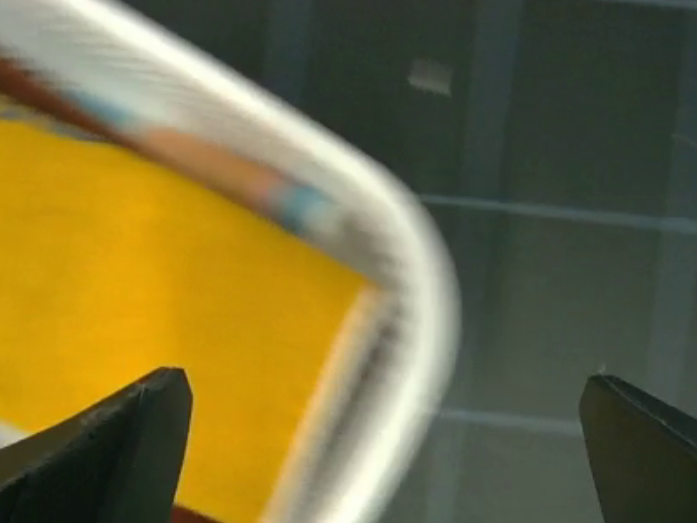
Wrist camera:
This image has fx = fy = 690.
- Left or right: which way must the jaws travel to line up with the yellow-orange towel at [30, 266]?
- Left.
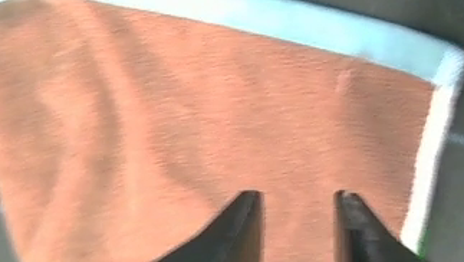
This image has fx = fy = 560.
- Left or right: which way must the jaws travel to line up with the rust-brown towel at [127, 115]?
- Left.
